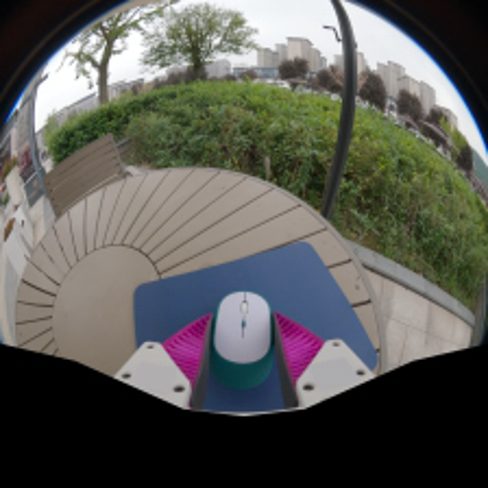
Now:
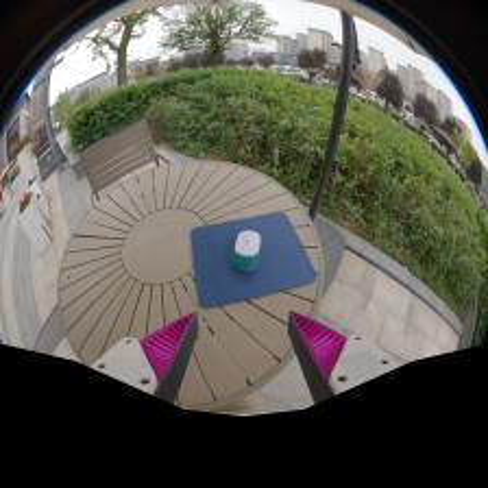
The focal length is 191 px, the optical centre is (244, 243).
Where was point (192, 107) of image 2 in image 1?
[173, 122]
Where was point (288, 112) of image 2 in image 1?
[277, 115]
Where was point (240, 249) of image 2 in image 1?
[230, 347]
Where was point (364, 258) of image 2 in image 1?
[378, 272]
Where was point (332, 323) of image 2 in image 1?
hidden
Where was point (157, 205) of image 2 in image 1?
[96, 243]
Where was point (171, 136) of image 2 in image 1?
[151, 154]
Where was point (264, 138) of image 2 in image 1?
[252, 147]
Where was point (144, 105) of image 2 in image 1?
[125, 124]
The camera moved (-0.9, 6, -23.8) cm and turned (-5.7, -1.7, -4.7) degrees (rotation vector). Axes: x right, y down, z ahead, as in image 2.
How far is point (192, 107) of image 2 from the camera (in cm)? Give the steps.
Match in image 1: (173, 122)
Lens distortion: too large to triangulate
Estimated depth ≈ 192.0 cm
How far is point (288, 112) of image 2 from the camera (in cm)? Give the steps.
Match in image 1: (277, 115)
Lens distortion: too large to triangulate
Estimated depth ≈ 144.0 cm
